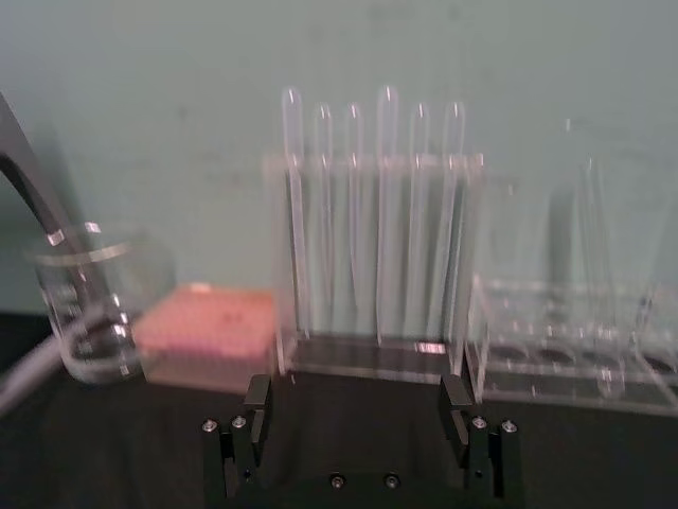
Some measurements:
At what distance from the camera does the spot at pixel (647, 64) appear? I need it in centimetres. Round it. Leave out the unit. Answer: 30
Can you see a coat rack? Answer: No.
Where in the image do you see any test tube rack, and how far from the camera (in centimetres)? (Use can't see it if it's out of view.) Answer: (376, 234), 37 centimetres
How far into the scene is the spot at pixel (322, 110), counting from the camera? I need it in centimetres. Round it. Leave out the unit. Answer: 34
